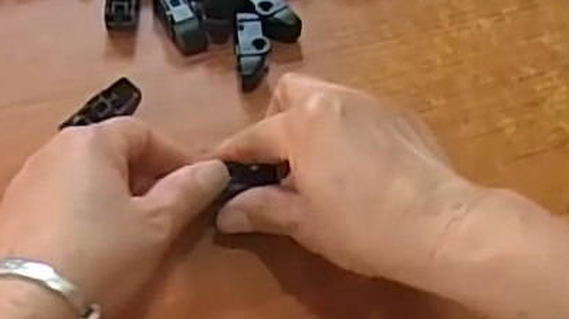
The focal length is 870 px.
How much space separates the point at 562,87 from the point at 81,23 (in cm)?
28.4

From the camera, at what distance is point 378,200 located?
1.159ft

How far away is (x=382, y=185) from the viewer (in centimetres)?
35.7

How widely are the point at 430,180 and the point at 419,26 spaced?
0.622ft

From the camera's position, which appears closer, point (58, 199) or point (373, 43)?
point (58, 199)

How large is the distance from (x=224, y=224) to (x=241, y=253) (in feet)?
0.07

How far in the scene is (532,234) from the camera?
33.3cm

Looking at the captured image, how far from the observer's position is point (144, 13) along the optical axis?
0.52 meters

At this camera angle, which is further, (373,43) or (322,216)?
(373,43)

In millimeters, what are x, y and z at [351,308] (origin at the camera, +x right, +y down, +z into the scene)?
(32, 72, 423)

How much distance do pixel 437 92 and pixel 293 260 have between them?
139 millimetres

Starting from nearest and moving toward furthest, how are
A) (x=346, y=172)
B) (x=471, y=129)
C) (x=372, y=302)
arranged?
(x=346, y=172), (x=372, y=302), (x=471, y=129)

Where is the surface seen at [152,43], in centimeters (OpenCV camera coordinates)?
(-7.8, -6.9, 50.7)

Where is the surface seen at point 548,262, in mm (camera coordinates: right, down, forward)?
(98, 38, 325)

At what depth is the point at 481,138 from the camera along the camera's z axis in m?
0.48

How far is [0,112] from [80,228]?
0.529ft

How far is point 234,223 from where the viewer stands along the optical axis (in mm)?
417

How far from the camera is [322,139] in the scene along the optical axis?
36.8cm

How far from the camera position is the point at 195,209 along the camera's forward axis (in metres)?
0.39

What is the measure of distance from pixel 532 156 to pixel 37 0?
30.3 cm

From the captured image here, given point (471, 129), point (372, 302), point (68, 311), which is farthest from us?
point (471, 129)

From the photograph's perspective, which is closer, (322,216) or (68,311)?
(68,311)

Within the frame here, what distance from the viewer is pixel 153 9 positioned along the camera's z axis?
51.7cm
